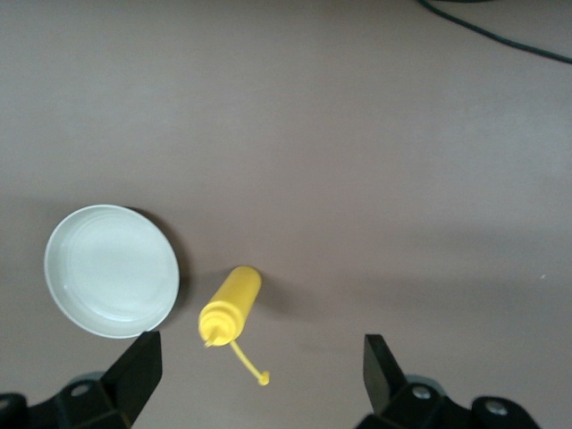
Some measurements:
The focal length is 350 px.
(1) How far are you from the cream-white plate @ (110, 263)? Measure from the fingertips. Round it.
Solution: 17 inches
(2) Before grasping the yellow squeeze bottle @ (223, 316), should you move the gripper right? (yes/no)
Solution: no
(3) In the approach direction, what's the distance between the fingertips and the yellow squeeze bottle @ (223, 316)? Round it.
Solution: 7 inches
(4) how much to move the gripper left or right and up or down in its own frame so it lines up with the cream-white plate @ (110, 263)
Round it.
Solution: left: 10 inches / down: 2 inches
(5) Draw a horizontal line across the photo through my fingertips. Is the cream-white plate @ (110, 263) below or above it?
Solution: above
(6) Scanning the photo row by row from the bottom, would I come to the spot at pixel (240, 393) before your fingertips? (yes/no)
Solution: yes
